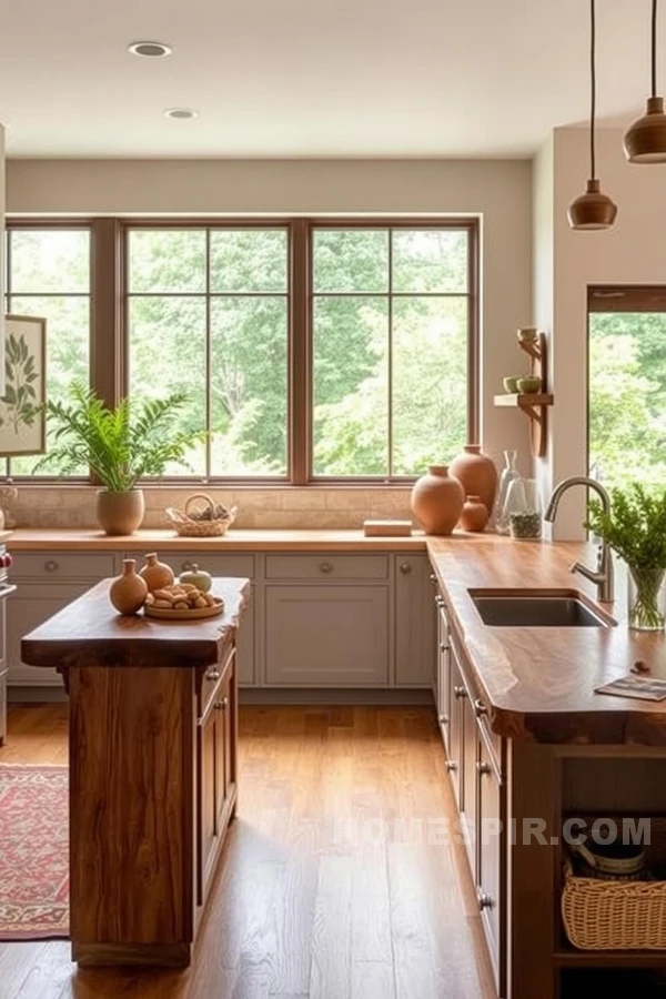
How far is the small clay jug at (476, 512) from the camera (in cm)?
589.8
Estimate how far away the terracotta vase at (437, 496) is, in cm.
573.8
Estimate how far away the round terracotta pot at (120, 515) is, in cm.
582.4
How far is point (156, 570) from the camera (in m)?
3.372
